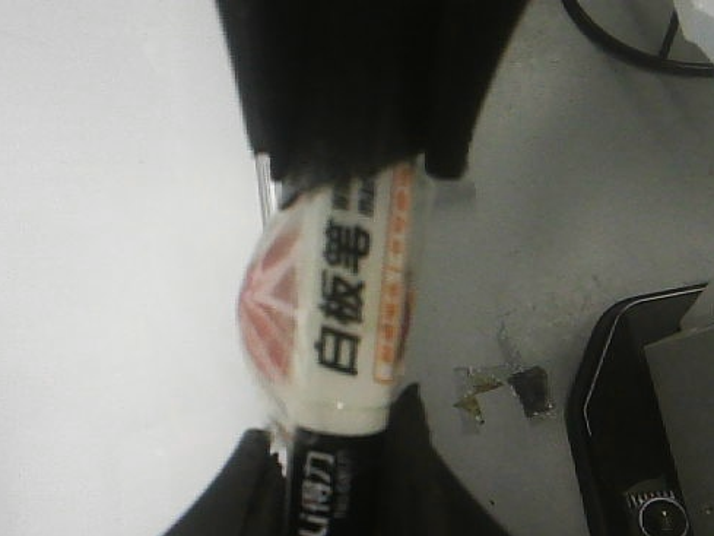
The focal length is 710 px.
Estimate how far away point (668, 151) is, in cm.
106.6
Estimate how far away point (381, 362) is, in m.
0.105
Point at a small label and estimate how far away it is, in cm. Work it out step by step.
Position in the image: (332, 475)
Edge pixels: (288, 520), (374, 526)
Span in the image = √((374 − 288)² + (526 − 520)²) = 86 px
Actual span ≈ 1.3 cm
Depth = focal length × actual span ÷ span in the image = 710 × 1.3 ÷ 86 = 10.7 cm
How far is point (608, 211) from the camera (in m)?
1.057
